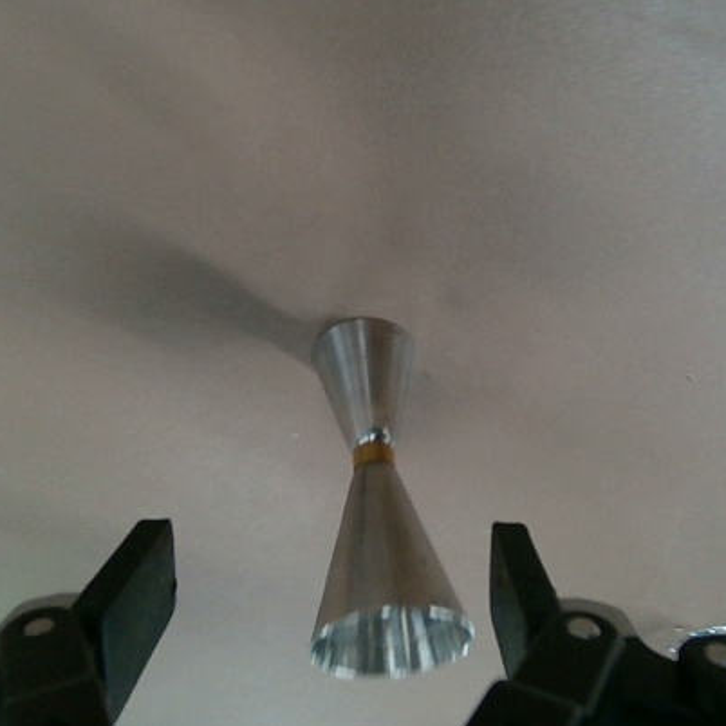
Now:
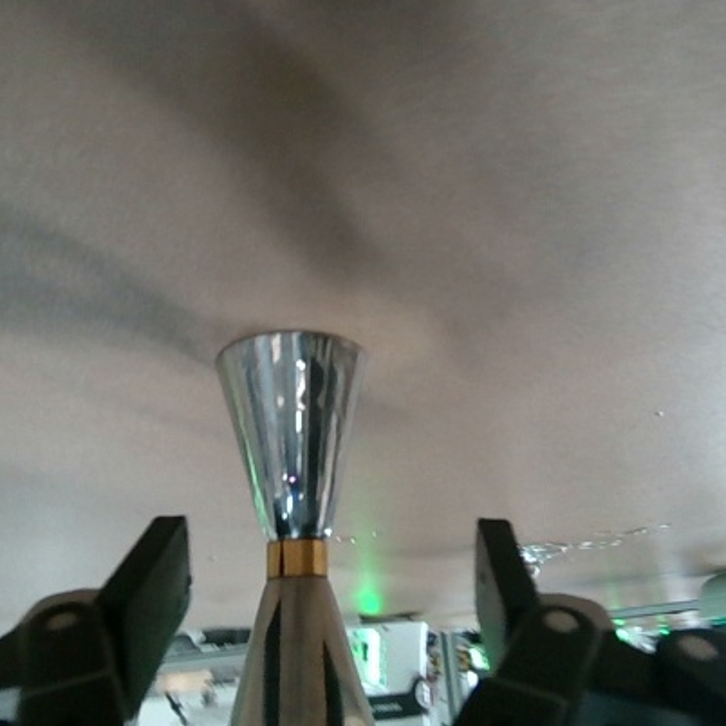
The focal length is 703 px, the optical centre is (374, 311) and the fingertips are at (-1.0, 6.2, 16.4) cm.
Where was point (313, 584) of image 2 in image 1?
[384, 469]
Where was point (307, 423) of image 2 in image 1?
[370, 370]
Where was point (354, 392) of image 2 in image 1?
[407, 360]
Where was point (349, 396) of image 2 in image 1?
[403, 359]
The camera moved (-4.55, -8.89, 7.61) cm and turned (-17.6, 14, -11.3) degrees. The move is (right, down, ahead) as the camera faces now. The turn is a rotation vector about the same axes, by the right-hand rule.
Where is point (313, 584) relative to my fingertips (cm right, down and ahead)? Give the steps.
Same point in image 1: (384, 469)
Lens distortion: small
Corrected for the turn = (384, 469) rotated by (17.6, -14, 11.3) degrees = (200, 234)
Parallax in y = 234 - 584 = -350 px
Pixels from centre = 234 - 311 = -77 px
Depth = (focal length · move down - pixels from centre · move ahead) / parallax = (703 · (-8.89) - (-77) · 7.61) / (-350) = (-6249.67 - (-585.97)) / (-350) = -5663.7 / (-350) = 16.2 cm
Right of the camera = (x - centre x) · depth / focal length = (313 - 374) · 16.2 / 703 = -1.4 cm
Down from the camera = (y - centre y) · depth / focal length = (584 - 311) · 16.2 / 703 = 6.3 cm
Offset = (right, down, depth) - fingertips = (-1.4, 6.3, 16.2) - (-1.0, 6.2, 16.4) = (-0.4, 0.1, -0.2) cm
If I closed now, would that point be between the fingertips? yes
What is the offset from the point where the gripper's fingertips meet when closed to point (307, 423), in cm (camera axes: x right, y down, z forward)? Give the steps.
Same point in image 1: (370, 370)
Lens distortion: small
Corrected for the turn = (370, 370) rotated by (17.6, -14, 11.3) degrees = (202, 130)
Parallax in y = 130 - 423 = -293 px
Pixels from centre = 130 - 311 = -181 px
Depth = (focal length · move down - pixels from centre · move ahead) / parallax = (703 · (-8.89) - (-181) · 7.61) / (-293) = (-6249.67 - (-1377.41)) / (-293) = -4872.26 / (-293) = 16.6 cm
Right of the camera = (x - centre x) · depth / focal length = (307 - 374) · 16.6 / 703 = -1.6 cm
Down from the camera = (y - centre y) · depth / focal length = (423 - 311) · 16.6 / 703 = 2.6 cm
Offset = (right, down, depth) - fingertips = (-1.6, 2.6, 16.6) - (-1.0, 6.2, 16.4) = (-0.6, -3.6, 0.2) cm
If I closed now, would that point be between the fingertips? no
